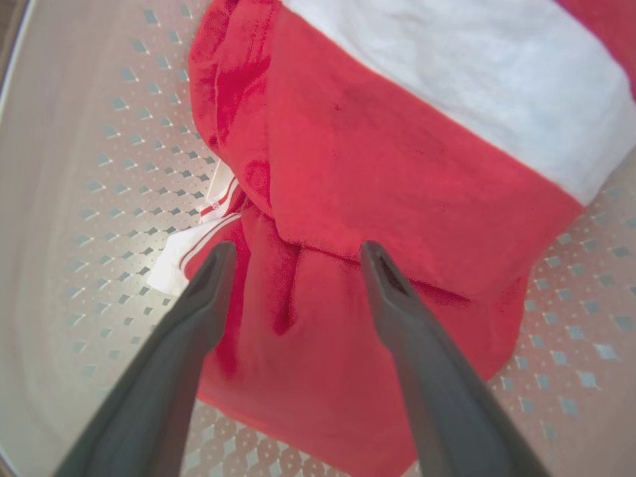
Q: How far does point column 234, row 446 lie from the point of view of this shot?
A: Approx. 6.3 inches.
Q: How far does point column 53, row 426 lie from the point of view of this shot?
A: Approx. 5.0 inches.
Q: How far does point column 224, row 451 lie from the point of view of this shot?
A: Approx. 6.2 inches.
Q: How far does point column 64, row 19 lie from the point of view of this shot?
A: Approx. 4.4 inches.
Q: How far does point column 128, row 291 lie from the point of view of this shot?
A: Approx. 7.5 inches.
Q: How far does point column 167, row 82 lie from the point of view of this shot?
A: Approx. 6.5 inches.
